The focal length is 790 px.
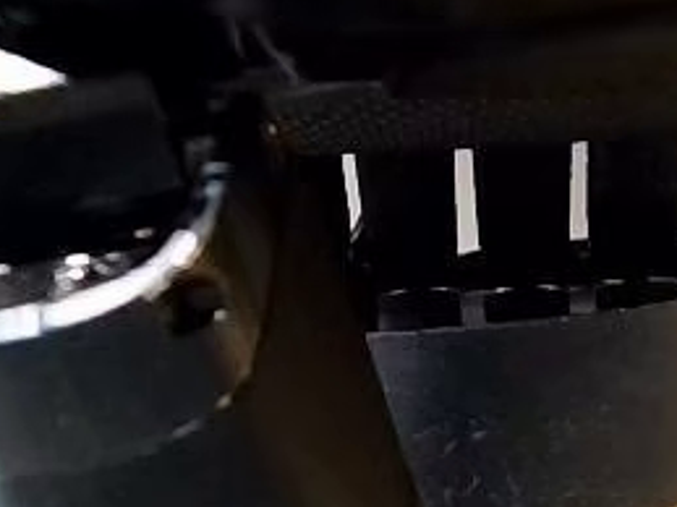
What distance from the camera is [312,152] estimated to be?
0.245ft

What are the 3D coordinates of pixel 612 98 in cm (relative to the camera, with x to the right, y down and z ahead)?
(2.4, -1.4, 6.8)

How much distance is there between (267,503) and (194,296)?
1.7cm

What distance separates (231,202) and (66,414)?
0.018m

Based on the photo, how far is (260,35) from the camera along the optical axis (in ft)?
0.188

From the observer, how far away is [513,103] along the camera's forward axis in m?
0.072

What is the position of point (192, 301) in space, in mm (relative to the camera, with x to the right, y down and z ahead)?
(-10, 3, 54)

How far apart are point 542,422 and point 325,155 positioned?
0.151 ft

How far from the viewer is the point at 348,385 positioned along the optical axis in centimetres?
6.5

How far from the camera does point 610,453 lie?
3.91 inches

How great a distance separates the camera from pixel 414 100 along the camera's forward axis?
0.068 metres

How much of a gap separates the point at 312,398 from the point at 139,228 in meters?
0.018

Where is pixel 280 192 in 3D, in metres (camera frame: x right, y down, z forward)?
(-0.004, -0.005, 0.063)

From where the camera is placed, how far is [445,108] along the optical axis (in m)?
0.071

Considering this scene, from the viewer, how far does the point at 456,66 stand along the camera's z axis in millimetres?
58

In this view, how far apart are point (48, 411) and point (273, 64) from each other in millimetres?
29

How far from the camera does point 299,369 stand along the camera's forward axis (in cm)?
6.1

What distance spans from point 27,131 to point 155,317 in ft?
0.055
